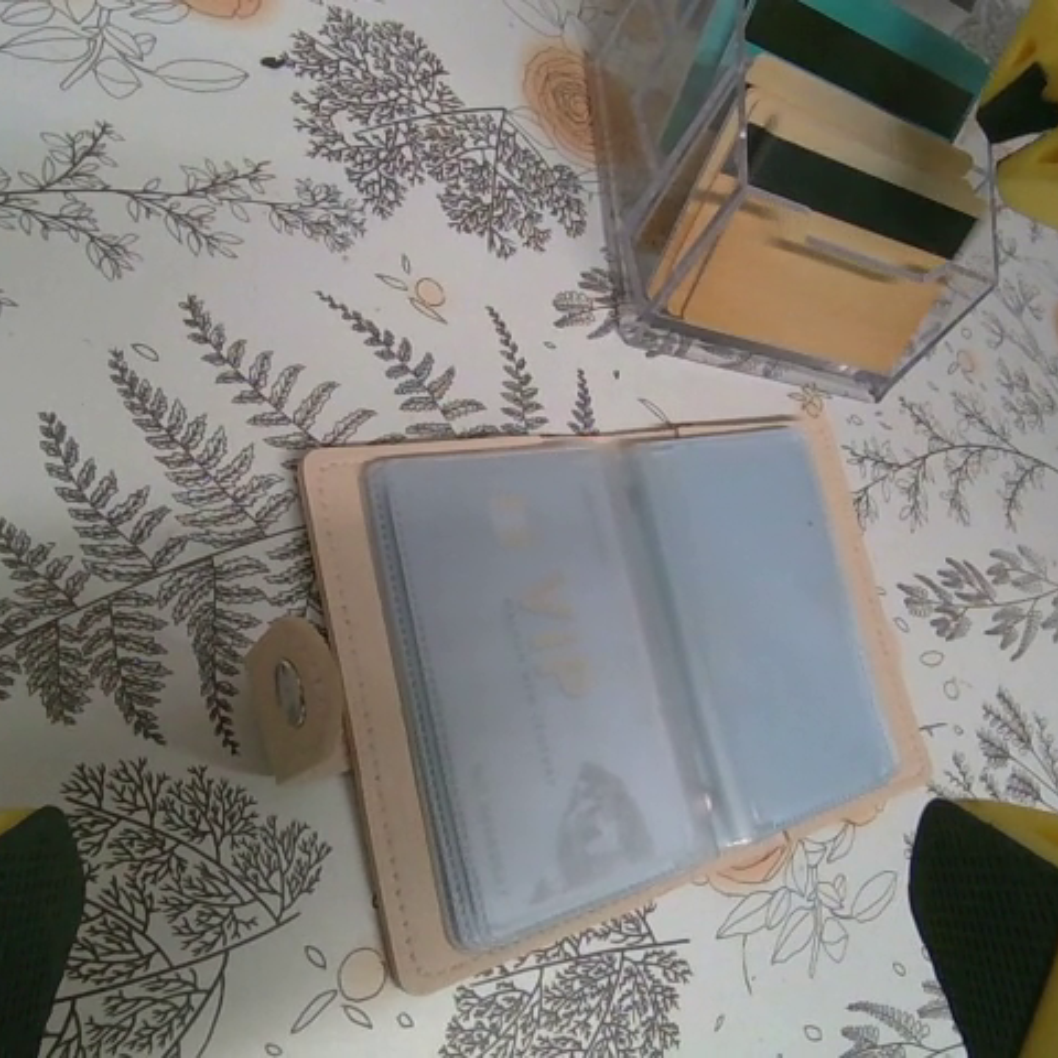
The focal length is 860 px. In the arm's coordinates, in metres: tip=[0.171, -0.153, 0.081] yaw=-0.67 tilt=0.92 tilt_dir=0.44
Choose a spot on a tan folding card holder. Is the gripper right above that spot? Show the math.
Tan folding card holder: at (428, 964)
Spot straight below the gripper: (293, 842)
Offset right in the image ≈ 0.025 m
Offset up in the image ≈ -0.021 m
Image right, in the arm's axes = (cos(yaw), sin(yaw)) = (cos(-0.67), sin(-0.67)) = (0.784, -0.621)
Image up, in the arm's axes = (-sin(yaw), cos(yaw)) = (0.621, 0.784)
Move = offset right × image right + offset up × image up = 0.025 × (0.784, -0.621) + (-0.021) × (0.621, 0.784) = (0.007, -0.032) m
Goal = tip + move = (0.171, -0.153) + (0.007, -0.032) = (0.178, -0.185) m
Length of the move = √(0.007² + (-0.032)²) = 0.033 m
Lined up (within 0.02 m)? 0.033 ≥ 0.02, so no
